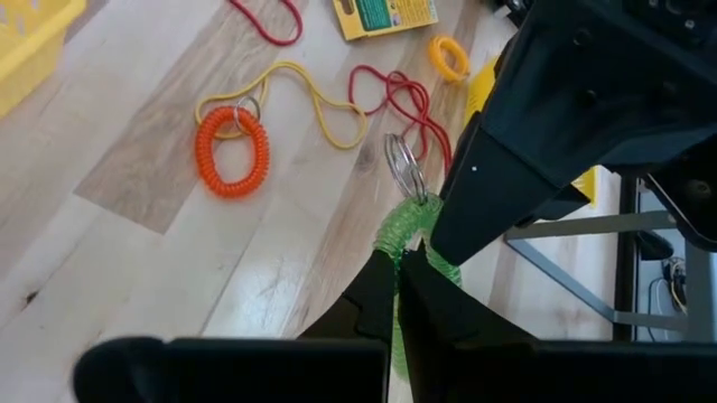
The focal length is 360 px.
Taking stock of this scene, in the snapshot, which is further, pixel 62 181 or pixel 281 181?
pixel 281 181

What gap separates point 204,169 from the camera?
8.27 inches

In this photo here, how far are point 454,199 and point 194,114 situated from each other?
17.7 cm

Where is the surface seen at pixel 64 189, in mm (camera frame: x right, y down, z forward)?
(-145, -6, 178)

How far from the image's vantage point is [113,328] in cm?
17.8

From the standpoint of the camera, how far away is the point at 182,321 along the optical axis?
0.195m

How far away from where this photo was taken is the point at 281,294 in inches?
8.98

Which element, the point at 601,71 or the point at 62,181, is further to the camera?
the point at 62,181

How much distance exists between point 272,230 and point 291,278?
0.033 meters

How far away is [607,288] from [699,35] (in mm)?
458

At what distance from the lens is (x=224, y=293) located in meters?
0.210

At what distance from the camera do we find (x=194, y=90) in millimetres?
221

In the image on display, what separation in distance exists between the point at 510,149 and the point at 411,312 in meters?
0.056

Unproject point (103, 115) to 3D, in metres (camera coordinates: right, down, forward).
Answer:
(-0.136, -0.046, 0.192)

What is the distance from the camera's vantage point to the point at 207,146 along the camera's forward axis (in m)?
0.211

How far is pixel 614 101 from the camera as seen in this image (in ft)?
0.337

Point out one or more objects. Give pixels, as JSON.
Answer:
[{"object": "metal key ring", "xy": [406, 168]}]

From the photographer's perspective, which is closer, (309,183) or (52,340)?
(52,340)
